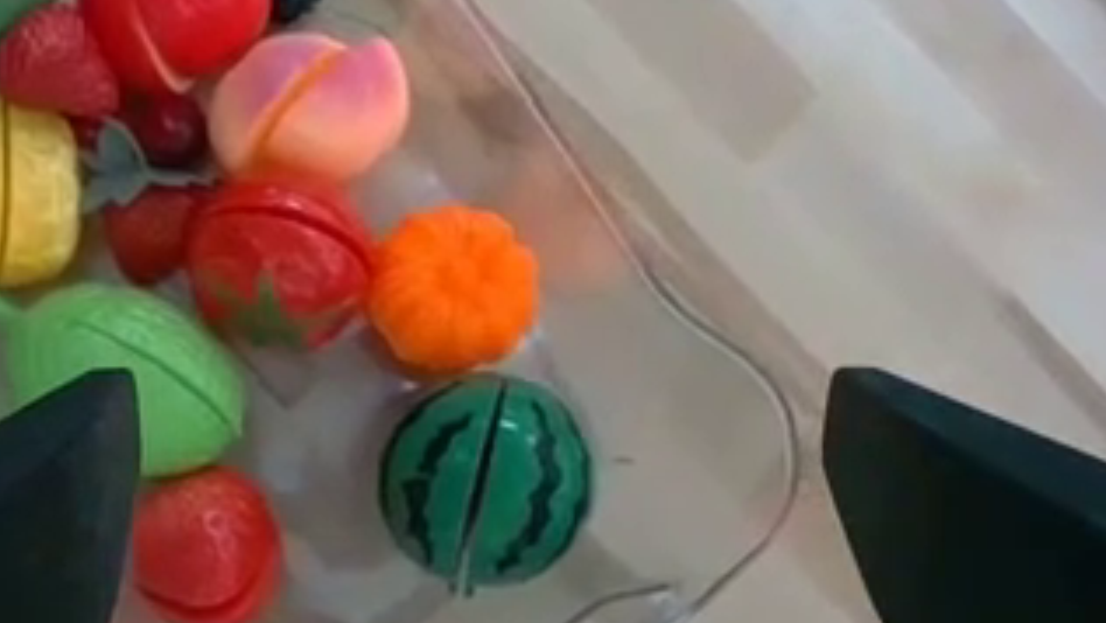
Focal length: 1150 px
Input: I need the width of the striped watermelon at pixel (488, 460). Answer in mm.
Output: about 59 mm
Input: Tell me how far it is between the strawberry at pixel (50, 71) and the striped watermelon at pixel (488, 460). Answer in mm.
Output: about 162 mm
